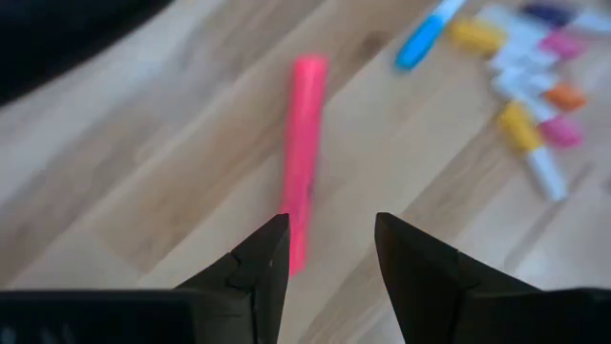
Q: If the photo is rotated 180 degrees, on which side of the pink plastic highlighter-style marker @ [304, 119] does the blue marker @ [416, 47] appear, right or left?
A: left
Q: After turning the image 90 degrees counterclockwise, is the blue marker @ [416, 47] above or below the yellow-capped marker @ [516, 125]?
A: below
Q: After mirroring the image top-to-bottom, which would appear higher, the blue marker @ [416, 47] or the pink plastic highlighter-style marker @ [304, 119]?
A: the pink plastic highlighter-style marker
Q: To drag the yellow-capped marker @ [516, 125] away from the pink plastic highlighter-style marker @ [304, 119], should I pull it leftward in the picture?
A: no
